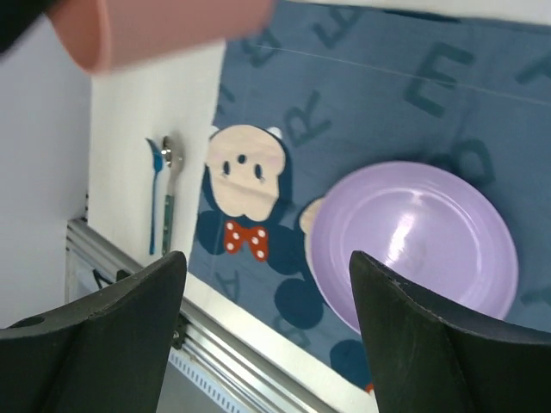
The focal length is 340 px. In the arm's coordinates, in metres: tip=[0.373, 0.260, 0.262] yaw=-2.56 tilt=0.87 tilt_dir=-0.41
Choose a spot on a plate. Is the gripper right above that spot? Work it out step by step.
Plate: at (416, 217)
Spot straight below the gripper: (395, 195)
Gap right in the image ≈ 0.021 m
Gap up in the image ≈ -0.020 m
Image right, in the arm's axes = (cos(yaw), sin(yaw)) = (cos(-2.56), sin(-2.56)) = (-0.836, -0.549)
Image up, in the arm's axes = (-sin(yaw), cos(yaw)) = (0.549, -0.836)
Move = gap right × image right + gap up × image up = 0.021 × (-0.836, -0.549) + (-0.020) × (0.549, -0.836) = (-0.029, 0.005) m
Goal = tip + move = (0.373, 0.260) + (-0.029, 0.005) = (0.344, 0.265) m
Length of the move = √((-0.029)² + 0.005²) = 0.029 m
Lined up (within 0.02 m)? 0.029 ≥ 0.02, so no
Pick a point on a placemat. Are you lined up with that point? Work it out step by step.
Placemat: at (341, 89)
Spot straight below the gripper: (395, 195)
Gap right in the image ≈ -0.064 m
Gap up in the image ≈ 0.109 m
Image right, in the arm's axes = (cos(yaw), sin(yaw)) = (cos(-2.56), sin(-2.56)) = (-0.836, -0.549)
Image up, in the arm's axes = (-sin(yaw), cos(yaw)) = (0.549, -0.836)
Move = gap right × image right + gap up × image up = -0.064 × (-0.836, -0.549) + 0.109 × (0.549, -0.836) = (0.113, -0.056) m
Goal = tip + move = (0.373, 0.260) + (0.113, -0.056) = (0.486, 0.204) m
Length of the move = √(0.113² + (-0.056)²) = 0.126 m
Lined up (within 0.02 m)? 0.126 ≥ 0.02, so no
